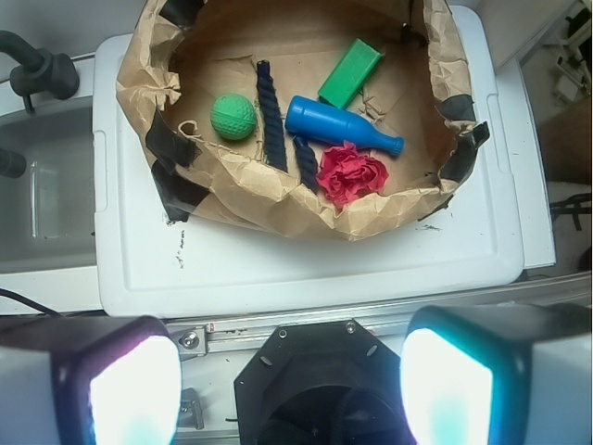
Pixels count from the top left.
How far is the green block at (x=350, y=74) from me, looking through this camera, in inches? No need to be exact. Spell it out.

Eleven inches.

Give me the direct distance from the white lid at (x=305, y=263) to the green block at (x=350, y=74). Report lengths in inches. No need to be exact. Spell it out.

Seven inches.

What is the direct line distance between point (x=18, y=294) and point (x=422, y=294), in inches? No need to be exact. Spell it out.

Seventeen inches.

